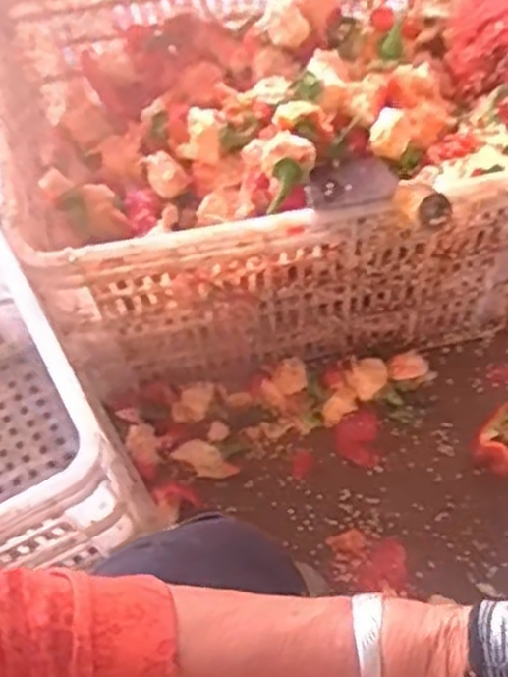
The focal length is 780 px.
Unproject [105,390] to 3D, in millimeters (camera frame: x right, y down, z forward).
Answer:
(-168, 67, 934)

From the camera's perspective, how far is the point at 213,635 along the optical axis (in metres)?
0.308

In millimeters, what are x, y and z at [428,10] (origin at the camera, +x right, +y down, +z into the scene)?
(214, -377, 1025)

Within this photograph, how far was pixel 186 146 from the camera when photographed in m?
0.883

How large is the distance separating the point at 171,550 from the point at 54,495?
239 millimetres

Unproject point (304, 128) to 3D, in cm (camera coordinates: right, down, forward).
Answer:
(5.5, -20.3, 86.0)

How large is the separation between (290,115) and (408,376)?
0.315 m

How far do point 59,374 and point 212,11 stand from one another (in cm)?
53.3

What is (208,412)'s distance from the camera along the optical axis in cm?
93.6

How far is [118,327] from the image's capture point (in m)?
0.836

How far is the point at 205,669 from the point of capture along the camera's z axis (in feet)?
0.989

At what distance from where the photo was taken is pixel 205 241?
730 mm

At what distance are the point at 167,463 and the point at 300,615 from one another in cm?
61.4

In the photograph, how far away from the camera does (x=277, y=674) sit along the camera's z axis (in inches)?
11.81

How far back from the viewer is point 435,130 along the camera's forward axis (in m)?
0.884

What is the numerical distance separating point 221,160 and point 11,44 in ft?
0.860

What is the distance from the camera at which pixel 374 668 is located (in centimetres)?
29.7
